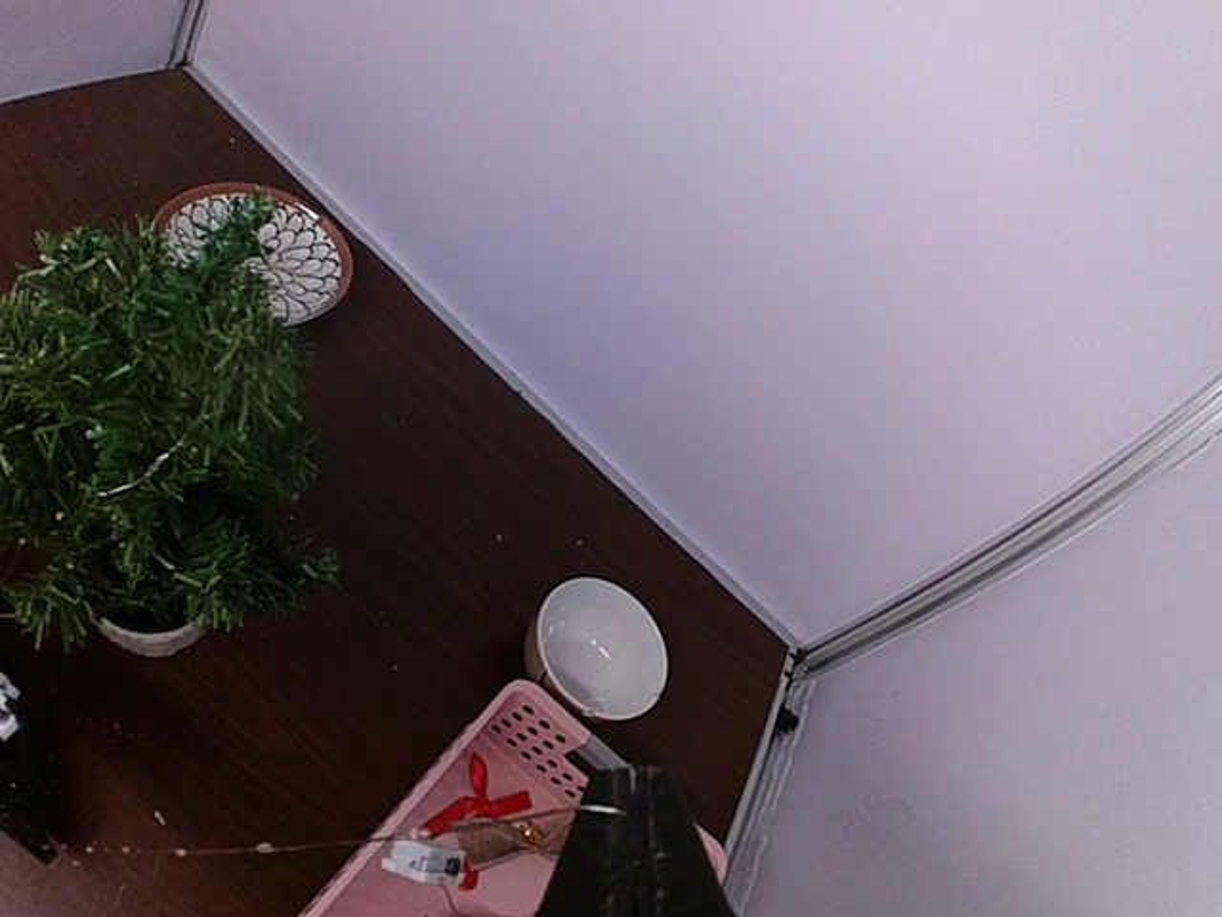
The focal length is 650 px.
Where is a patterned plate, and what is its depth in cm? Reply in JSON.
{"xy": [308, 262], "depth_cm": 58.0}
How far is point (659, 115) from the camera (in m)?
0.521
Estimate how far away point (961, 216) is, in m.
0.464
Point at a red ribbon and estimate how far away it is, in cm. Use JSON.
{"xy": [472, 807], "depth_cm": 39.6}
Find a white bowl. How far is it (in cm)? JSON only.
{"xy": [596, 648], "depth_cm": 51.9}
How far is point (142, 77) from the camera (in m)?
0.587
